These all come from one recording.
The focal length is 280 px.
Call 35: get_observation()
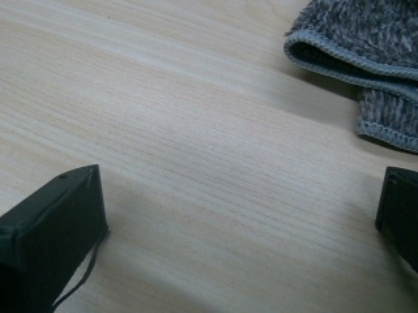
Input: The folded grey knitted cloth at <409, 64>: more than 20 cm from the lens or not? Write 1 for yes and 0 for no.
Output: 0
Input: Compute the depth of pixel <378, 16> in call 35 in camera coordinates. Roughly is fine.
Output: 11 cm
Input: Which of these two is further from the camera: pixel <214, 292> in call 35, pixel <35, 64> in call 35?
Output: pixel <35, 64> in call 35
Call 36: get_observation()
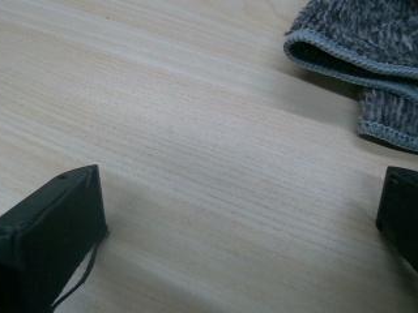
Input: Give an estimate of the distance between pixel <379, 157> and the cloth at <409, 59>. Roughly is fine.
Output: 4 cm
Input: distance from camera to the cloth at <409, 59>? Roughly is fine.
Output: 10 cm
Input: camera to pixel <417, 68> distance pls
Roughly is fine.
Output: 10 cm
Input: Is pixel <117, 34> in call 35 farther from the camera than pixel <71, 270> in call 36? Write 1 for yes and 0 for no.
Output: 1
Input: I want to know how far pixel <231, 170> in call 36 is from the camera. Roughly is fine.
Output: 11 cm
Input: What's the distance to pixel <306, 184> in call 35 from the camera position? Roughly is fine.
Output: 10 cm
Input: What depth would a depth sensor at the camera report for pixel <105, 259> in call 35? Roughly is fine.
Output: 9 cm
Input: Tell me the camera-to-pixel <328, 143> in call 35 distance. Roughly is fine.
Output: 11 cm
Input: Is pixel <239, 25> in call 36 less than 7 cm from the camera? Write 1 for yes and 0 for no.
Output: 0
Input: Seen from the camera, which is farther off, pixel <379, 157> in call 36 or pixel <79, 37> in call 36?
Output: pixel <79, 37> in call 36
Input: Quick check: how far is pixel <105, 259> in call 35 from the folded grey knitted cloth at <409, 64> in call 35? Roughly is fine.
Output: 13 cm
